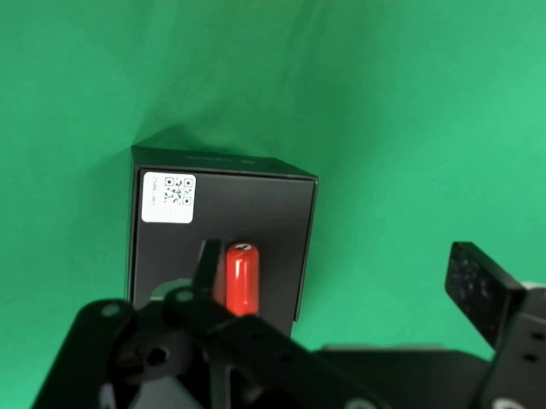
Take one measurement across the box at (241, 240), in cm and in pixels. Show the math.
Physical span ≈ 10.1 cm
Edge pixels: (130, 225), (308, 250)
Span in pixels = √((308 − 130)² + (250 − 225)²) = 180 px
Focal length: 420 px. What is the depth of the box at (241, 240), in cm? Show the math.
Depth = focal length × physical span / span in pixels = 420 × 10.1 / 180 = 23.6 cm
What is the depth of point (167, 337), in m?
0.112
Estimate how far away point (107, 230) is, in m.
0.282
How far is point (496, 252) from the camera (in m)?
0.407
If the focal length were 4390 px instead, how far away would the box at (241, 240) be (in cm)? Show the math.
Depth = focal length × physical span / span in pixels = 4390 × 10.1 / 180 = 246.3 cm
